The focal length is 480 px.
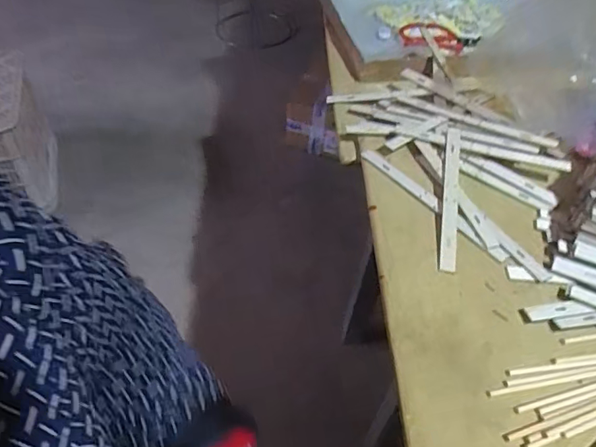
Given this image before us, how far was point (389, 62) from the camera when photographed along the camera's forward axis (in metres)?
0.68

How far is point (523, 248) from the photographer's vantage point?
1.599ft

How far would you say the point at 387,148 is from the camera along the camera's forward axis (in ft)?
1.86

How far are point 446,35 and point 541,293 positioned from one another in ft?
1.59

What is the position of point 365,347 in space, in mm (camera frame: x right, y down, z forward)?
(163, 299, 1161)

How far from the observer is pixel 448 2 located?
0.84 metres

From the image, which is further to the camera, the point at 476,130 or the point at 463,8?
the point at 463,8

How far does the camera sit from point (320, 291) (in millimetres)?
1270

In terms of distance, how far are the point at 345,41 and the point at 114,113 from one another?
1117mm

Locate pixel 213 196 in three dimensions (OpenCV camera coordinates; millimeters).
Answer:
(-253, -80, 1439)

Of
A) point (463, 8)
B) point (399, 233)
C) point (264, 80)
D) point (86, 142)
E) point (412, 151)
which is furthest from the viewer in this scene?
point (264, 80)

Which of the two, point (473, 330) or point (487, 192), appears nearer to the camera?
point (473, 330)

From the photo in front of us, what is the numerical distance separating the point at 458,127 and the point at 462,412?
33.9 centimetres

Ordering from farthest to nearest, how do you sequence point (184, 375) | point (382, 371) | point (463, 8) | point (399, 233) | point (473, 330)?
point (382, 371), point (463, 8), point (399, 233), point (473, 330), point (184, 375)

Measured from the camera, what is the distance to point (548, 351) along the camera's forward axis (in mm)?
415

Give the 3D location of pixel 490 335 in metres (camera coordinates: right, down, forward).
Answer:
(0.169, 0.099, 0.423)

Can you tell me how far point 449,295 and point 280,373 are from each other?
801 millimetres

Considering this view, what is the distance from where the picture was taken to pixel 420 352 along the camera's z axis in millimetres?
411

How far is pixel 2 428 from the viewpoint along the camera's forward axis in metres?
0.16

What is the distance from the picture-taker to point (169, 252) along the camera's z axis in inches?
54.79

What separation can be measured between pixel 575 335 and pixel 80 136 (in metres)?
1.58

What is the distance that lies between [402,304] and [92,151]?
1454 millimetres

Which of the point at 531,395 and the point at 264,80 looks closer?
the point at 531,395
